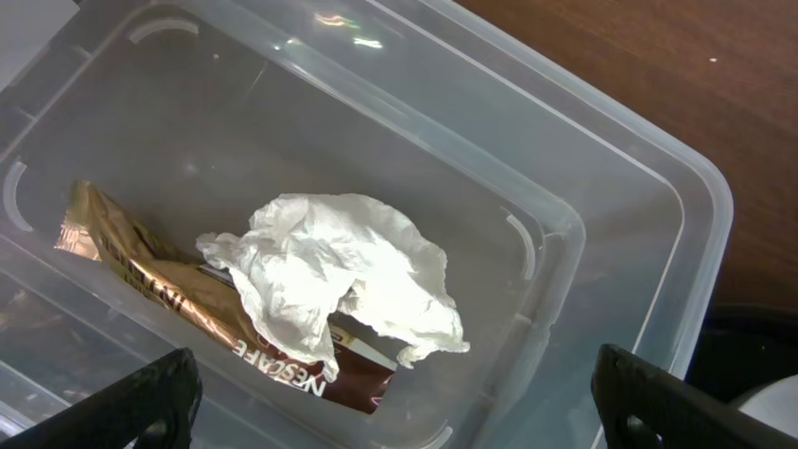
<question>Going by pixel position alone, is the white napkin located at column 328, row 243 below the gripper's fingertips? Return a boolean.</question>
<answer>False</answer>
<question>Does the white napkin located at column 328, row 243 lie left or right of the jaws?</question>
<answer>Left</answer>
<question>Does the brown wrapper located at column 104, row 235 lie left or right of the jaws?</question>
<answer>Left</answer>
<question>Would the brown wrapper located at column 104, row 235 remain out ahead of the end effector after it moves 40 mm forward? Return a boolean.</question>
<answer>True</answer>
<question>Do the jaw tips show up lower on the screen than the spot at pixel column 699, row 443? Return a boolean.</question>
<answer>False</answer>
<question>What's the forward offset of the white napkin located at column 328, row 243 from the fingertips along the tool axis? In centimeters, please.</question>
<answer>8.0 cm</answer>
